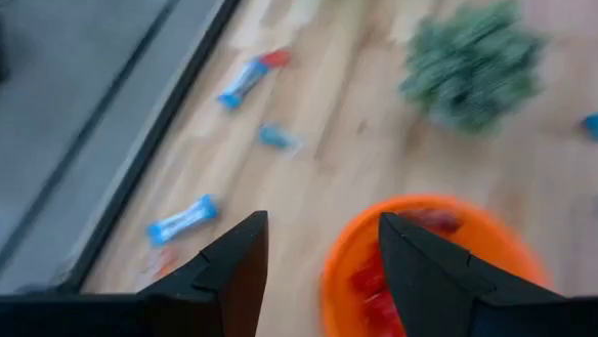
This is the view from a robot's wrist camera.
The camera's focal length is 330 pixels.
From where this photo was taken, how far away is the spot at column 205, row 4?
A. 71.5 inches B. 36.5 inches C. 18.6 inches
A
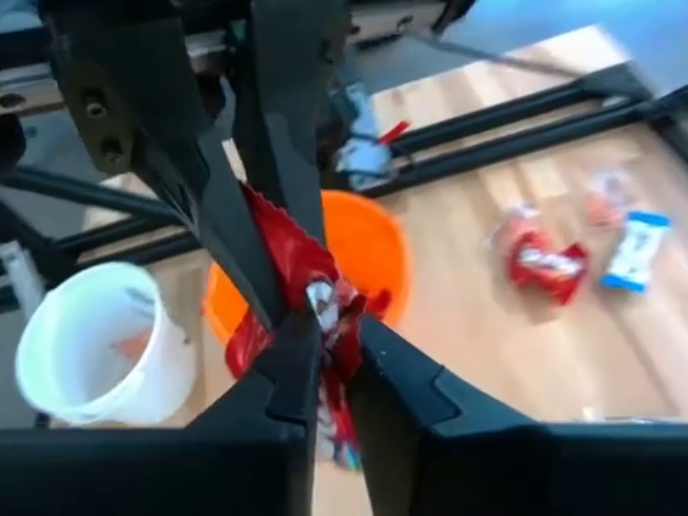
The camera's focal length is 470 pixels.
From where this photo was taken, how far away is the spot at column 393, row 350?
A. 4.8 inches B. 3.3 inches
B
